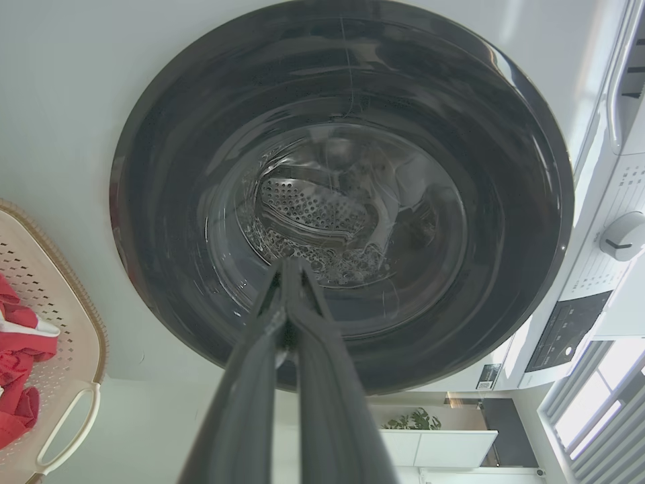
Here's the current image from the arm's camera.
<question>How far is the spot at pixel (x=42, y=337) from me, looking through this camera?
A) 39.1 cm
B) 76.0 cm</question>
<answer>A) 39.1 cm</answer>
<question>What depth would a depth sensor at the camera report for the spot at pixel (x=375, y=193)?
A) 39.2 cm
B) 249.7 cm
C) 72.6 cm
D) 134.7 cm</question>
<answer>A) 39.2 cm</answer>
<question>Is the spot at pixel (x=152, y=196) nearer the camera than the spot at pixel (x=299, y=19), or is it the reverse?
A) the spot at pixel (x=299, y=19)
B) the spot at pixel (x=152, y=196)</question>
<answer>A) the spot at pixel (x=299, y=19)</answer>
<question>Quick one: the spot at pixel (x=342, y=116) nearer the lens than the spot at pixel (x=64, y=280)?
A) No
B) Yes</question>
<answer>B) Yes</answer>
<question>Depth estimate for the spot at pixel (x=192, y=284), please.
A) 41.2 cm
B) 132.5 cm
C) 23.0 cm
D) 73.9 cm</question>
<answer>A) 41.2 cm</answer>
